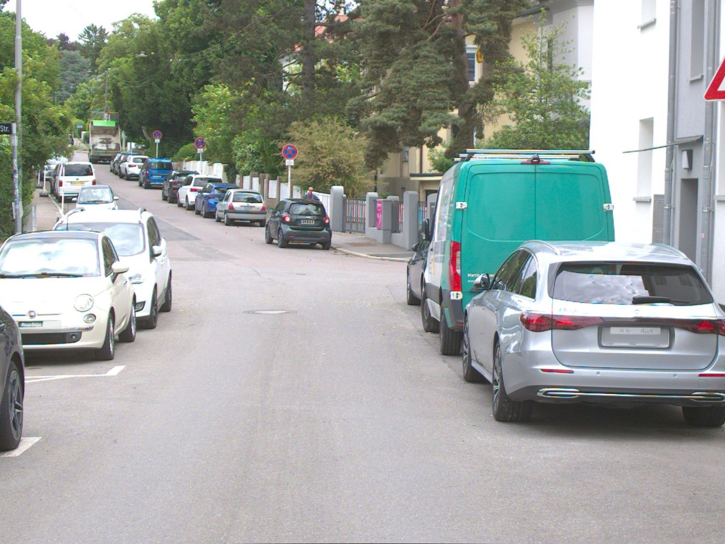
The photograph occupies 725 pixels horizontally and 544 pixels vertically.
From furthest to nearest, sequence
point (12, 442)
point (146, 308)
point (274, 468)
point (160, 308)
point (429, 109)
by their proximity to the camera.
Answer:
point (429, 109) → point (160, 308) → point (146, 308) → point (12, 442) → point (274, 468)

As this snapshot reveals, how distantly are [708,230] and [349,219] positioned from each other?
37.1m

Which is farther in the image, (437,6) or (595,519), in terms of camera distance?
(437,6)

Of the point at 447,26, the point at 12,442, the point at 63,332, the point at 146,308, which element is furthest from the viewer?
the point at 447,26

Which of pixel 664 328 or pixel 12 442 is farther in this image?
pixel 664 328

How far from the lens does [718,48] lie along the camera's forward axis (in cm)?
2154

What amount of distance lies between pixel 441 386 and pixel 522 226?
3095 mm

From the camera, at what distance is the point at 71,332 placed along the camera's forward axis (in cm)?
1721

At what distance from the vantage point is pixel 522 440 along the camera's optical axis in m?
11.7

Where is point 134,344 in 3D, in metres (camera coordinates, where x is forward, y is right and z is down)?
(20.24, -2.97, 0.94)

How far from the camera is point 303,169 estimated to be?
68.7 m

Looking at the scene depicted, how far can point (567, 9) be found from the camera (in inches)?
1950

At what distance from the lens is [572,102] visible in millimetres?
44394

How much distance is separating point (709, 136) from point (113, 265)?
8482 millimetres

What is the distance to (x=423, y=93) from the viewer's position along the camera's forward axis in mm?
46461

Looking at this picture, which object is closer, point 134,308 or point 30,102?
point 134,308

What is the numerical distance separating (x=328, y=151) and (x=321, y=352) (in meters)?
46.7

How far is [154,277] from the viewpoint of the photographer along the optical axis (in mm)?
21731

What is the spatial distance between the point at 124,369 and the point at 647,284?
23.5 feet

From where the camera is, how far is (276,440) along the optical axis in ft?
37.4

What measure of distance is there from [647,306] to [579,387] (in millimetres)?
801

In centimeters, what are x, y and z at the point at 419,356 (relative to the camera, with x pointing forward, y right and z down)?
(1856, 68, 100)

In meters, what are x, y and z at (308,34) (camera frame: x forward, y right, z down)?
(67.05, -2.33, -10.17)
